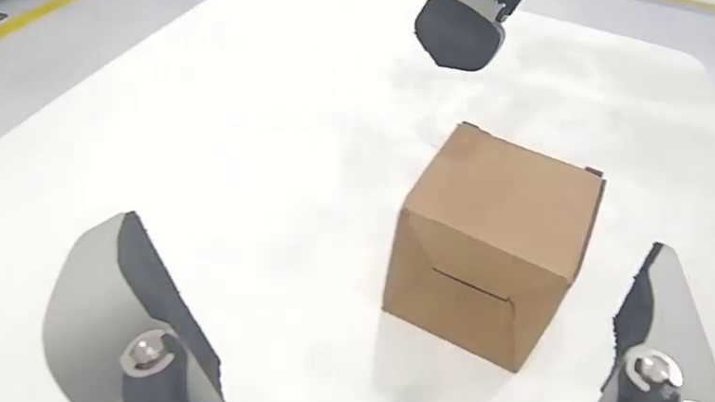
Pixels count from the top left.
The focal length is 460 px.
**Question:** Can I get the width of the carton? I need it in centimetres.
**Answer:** 7.9 centimeters

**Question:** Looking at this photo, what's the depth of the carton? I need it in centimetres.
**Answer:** 19.3 centimeters

